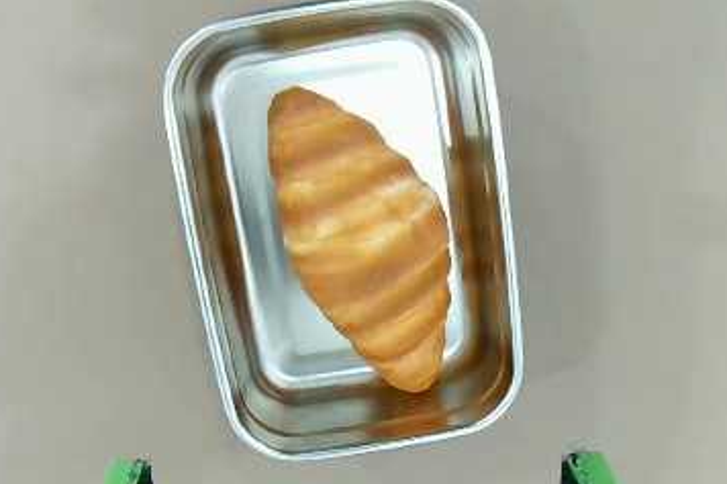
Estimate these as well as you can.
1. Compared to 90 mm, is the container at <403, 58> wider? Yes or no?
Yes
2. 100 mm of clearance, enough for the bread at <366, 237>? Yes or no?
Yes
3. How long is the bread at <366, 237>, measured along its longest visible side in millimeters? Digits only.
120
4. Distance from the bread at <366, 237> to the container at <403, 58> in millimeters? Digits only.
86
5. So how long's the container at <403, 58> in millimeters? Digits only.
195
